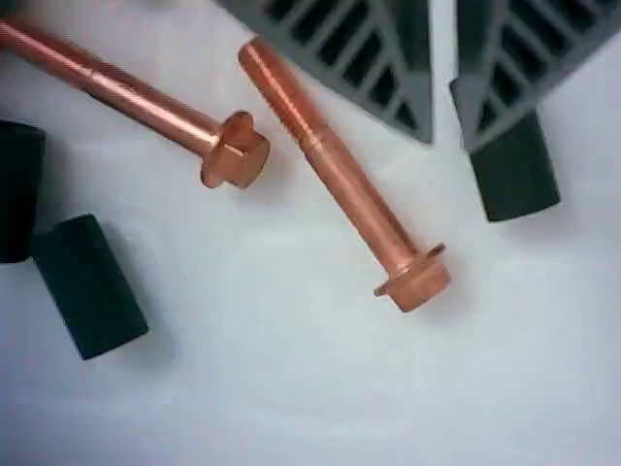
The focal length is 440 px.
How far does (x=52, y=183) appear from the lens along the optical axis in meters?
0.21

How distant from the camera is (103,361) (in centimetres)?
21.2

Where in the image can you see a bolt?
(344, 189)

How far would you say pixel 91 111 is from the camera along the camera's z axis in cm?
22.0

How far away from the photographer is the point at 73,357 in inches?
8.30

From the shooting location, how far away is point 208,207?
8.89 inches

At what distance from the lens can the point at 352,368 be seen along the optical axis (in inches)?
9.06
